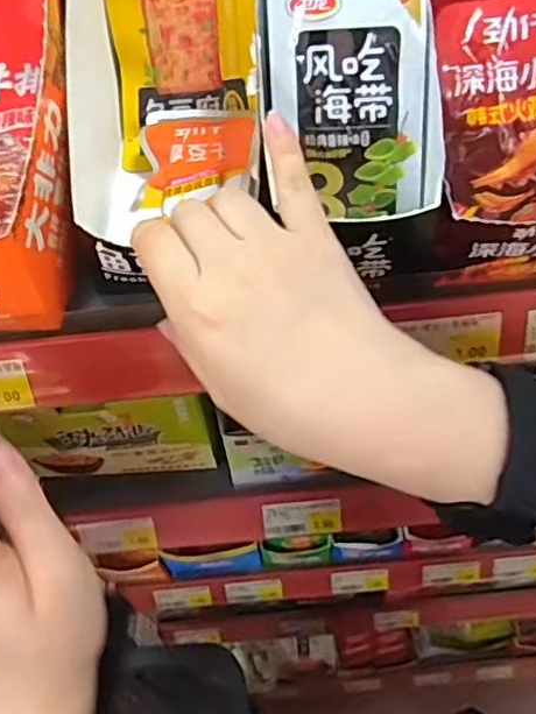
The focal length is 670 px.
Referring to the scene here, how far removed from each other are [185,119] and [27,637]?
265 mm

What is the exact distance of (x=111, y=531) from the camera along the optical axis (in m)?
0.56

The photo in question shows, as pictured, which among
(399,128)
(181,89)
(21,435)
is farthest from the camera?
(21,435)

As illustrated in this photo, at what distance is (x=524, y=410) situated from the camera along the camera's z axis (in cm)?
24.0

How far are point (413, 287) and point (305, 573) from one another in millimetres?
513

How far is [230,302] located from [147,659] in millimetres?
610

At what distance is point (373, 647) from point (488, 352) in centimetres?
97.0

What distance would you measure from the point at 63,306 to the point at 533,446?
0.22 metres

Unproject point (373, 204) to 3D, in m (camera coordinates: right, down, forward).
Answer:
(0.050, -0.074, 0.315)

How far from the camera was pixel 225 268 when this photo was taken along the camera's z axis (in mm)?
249

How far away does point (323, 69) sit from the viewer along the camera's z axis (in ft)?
0.93

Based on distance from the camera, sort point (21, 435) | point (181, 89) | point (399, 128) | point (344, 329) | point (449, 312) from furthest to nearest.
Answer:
point (21, 435) > point (181, 89) > point (449, 312) > point (399, 128) > point (344, 329)

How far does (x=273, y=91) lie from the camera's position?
11.42 inches

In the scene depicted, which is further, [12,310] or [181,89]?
[181,89]

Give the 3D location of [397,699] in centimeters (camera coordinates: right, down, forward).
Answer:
(21.9, 57.1, 127.2)

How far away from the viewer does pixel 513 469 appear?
23.2 centimetres

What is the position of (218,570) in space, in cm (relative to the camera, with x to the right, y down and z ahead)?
(-5.4, 21.9, 75.5)

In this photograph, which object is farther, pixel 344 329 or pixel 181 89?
pixel 181 89

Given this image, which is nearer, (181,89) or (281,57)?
(281,57)

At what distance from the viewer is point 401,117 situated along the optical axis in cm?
29.5

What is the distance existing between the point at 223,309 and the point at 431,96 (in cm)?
14.1

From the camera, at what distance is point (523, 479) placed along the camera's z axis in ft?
0.76

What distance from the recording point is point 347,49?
28.0 cm
